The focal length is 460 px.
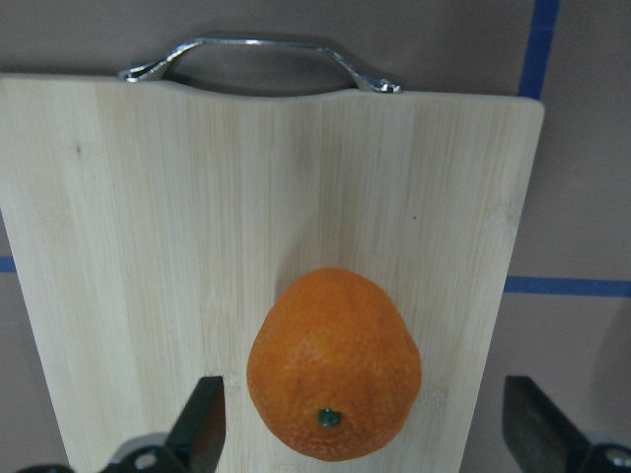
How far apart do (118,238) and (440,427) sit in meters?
0.20

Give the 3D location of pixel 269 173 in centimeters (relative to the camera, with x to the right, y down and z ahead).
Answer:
(-2.2, -2.9, 20.5)

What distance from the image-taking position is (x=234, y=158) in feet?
0.67

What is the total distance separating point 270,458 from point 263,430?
0.02 m

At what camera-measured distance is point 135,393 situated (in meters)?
0.26

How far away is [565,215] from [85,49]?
22.8 centimetres

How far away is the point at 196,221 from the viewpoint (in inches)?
8.47

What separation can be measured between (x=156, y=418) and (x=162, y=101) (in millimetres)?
181

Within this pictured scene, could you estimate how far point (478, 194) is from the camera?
205mm

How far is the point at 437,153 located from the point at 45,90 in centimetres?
17.0

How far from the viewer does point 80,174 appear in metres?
0.21

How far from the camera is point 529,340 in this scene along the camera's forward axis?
24.8 centimetres

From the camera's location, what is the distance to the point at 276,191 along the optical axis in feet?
0.68

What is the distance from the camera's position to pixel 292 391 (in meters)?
0.17

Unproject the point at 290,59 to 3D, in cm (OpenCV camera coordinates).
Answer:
(-1.2, -7.5, 19.1)

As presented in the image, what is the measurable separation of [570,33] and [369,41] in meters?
0.08

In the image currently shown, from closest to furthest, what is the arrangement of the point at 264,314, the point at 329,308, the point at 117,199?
the point at 329,308 < the point at 117,199 < the point at 264,314

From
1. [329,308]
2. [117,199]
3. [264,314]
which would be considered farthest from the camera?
[264,314]

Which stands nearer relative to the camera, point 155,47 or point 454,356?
point 155,47

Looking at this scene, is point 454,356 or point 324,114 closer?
point 324,114

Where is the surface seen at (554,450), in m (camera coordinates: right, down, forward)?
(0.059, 0.053, 0.114)

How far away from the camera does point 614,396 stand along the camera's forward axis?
263 millimetres
